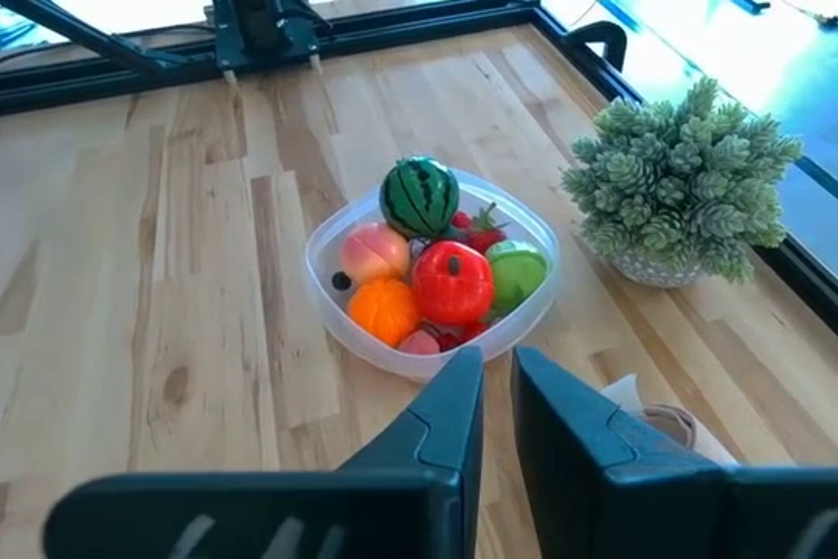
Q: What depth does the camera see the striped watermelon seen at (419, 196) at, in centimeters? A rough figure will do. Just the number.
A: 40
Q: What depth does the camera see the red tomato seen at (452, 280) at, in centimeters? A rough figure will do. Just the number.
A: 37
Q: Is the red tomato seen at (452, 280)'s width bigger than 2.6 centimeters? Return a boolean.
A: True
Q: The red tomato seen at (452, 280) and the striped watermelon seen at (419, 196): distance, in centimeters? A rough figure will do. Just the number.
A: 8
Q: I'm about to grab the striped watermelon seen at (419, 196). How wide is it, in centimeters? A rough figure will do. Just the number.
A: 7
